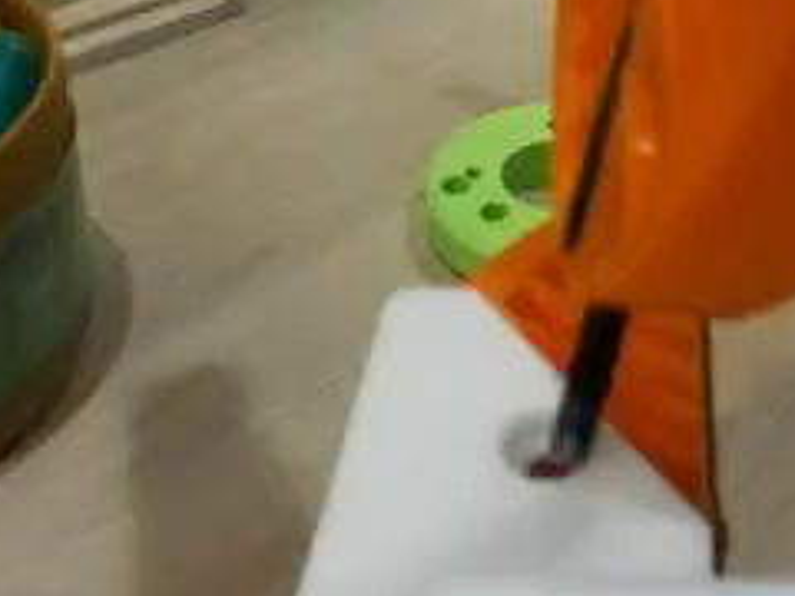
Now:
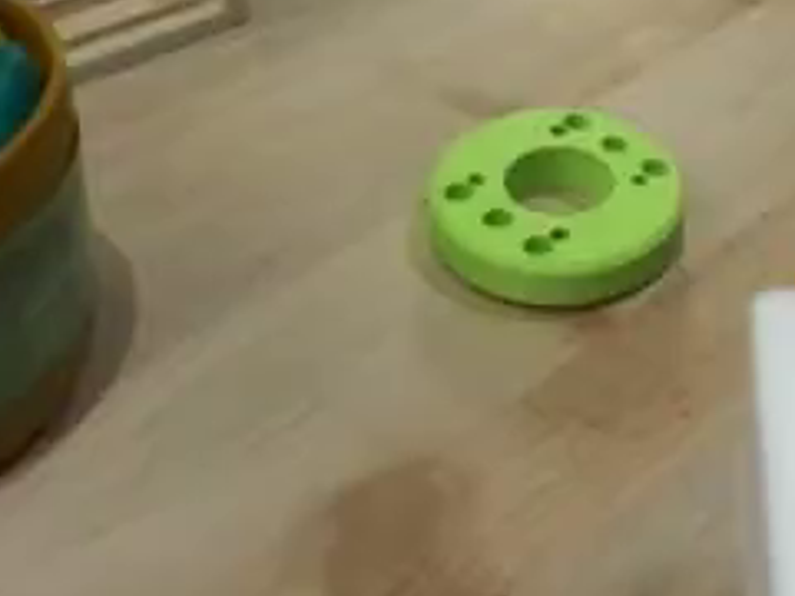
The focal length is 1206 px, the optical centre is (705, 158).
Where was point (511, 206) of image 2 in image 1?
[507, 200]
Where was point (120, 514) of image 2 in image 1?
[115, 506]
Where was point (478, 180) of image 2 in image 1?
[475, 173]
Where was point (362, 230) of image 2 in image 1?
[359, 222]
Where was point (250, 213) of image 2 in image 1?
[246, 205]
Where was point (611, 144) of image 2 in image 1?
hidden
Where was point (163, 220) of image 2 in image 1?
[159, 211]
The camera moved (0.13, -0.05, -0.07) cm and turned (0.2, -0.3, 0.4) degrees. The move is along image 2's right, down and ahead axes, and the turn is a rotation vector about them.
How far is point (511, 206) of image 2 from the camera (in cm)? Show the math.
Same point in image 1: (507, 200)
Lens distortion: small
Corrected for the turn = (507, 200) rotated by (-0.2, 0.3, -0.4) degrees = (514, 206)
Parallax in x = 514 - 511 = 3 px, too small to triangulate
Depth ≈ 40.4 cm
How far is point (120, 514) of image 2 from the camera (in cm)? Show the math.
Same point in image 1: (115, 506)
Lens distortion: small
Corrected for the turn = (115, 506) rotated by (-0.2, 0.3, -0.4) degrees = (125, 514)
Parallax in x = 125 - 120 = 5 px, too small to triangulate
Depth ≈ 32.2 cm
